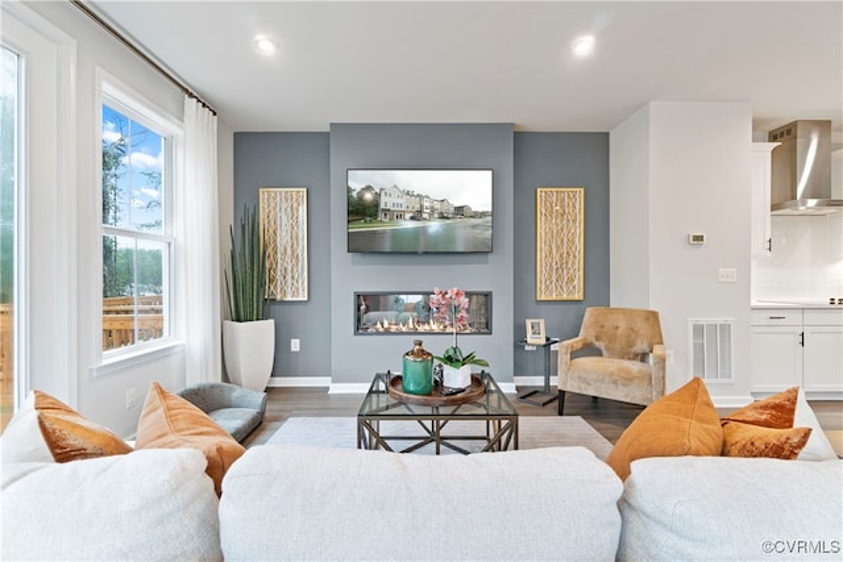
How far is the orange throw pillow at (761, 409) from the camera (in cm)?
94.6
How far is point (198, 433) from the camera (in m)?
0.928
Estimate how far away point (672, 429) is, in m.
0.896
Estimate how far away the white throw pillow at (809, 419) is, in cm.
83.1
